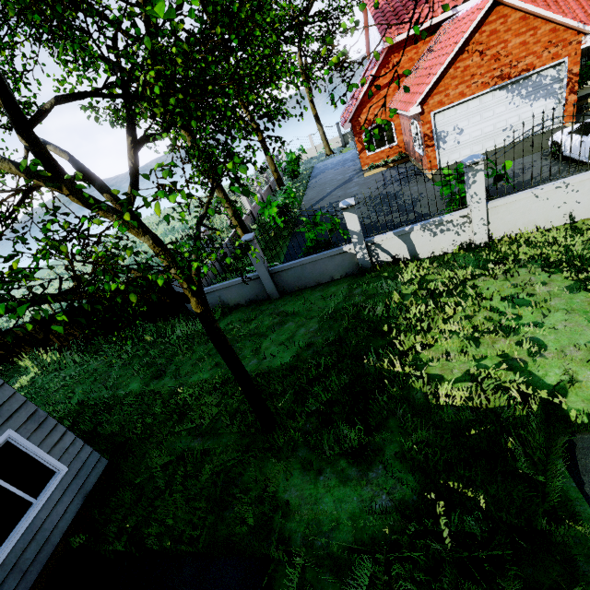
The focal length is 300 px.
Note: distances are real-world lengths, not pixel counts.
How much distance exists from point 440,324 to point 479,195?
3.97 m

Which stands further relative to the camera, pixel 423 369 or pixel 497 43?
pixel 497 43

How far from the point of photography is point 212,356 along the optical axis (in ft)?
29.0

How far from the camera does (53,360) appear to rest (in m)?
12.4

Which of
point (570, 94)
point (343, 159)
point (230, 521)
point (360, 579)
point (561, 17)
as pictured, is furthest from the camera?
point (343, 159)

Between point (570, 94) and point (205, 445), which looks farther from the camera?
point (570, 94)

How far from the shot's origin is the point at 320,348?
7207 millimetres

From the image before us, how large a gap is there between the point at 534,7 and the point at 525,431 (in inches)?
600

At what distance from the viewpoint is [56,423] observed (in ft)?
19.3

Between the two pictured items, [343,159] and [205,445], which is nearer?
[205,445]

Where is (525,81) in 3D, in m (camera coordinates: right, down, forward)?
(9.70, -8.96, 12.39)

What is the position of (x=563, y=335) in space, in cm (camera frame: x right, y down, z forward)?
(476, 71, 523)

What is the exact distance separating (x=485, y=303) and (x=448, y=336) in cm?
126

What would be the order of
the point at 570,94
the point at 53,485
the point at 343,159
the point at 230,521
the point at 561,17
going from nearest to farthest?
the point at 230,521
the point at 53,485
the point at 561,17
the point at 570,94
the point at 343,159

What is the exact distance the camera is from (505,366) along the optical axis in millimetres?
4965

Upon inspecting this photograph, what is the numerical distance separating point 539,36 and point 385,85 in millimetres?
7837

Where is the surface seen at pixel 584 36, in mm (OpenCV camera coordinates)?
(11072, -9875, 11266)

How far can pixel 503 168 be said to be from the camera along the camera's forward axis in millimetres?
8008

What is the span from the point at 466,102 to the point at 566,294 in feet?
36.9

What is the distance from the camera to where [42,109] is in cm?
304

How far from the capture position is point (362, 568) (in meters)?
3.68

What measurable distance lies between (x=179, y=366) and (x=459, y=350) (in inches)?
282

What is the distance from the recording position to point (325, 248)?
32.2ft
